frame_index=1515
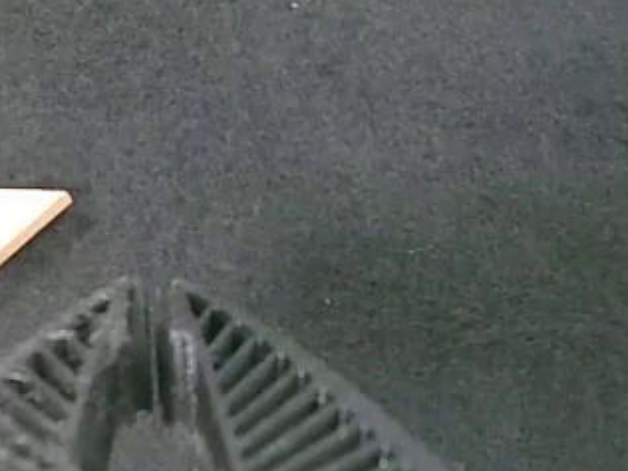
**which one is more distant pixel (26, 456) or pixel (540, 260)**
Pixel (540, 260)

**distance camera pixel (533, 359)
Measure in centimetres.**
Roughly 19.0 cm

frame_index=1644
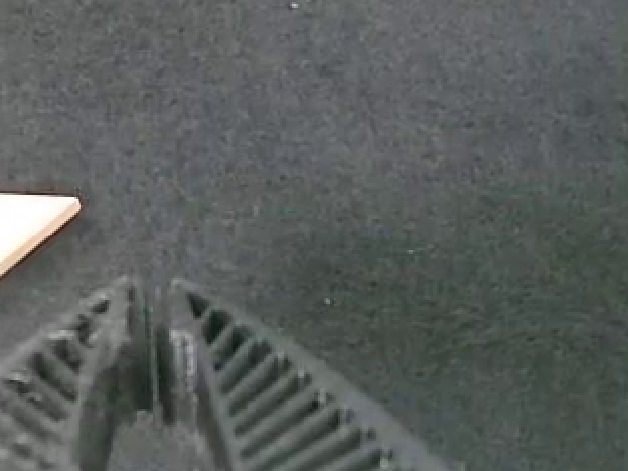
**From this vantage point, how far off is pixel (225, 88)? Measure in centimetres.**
Roughly 19.2 cm

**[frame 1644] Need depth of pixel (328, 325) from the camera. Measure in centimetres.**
Roughly 18.4 cm

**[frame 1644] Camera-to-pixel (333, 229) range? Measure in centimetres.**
Roughly 18.9 cm

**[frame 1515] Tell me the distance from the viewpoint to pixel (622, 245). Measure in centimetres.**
Roughly 19.9 cm

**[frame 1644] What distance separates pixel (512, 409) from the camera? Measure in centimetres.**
Roughly 18.7 cm

